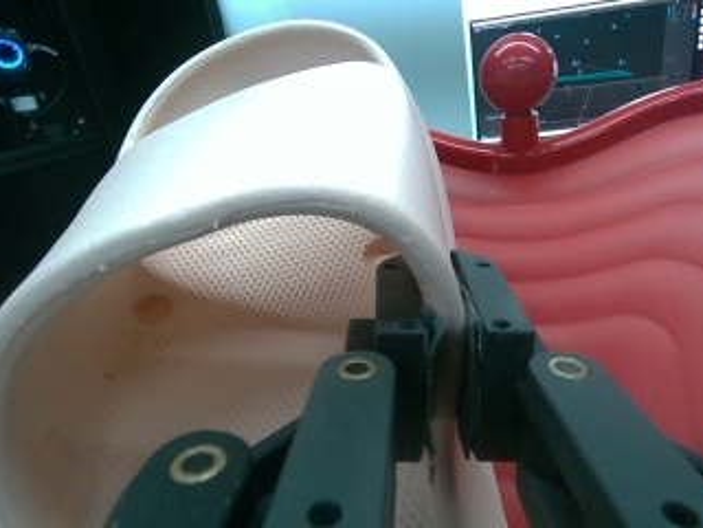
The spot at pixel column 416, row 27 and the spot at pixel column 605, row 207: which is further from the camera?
spot at pixel column 416, row 27
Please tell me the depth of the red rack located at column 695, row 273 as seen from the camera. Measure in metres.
0.16
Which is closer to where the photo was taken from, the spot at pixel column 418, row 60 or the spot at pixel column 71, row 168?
spot at pixel column 71, row 168
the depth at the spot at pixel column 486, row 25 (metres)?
1.33
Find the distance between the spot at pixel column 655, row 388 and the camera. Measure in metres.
0.14
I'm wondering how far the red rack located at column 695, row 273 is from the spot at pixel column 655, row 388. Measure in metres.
0.05
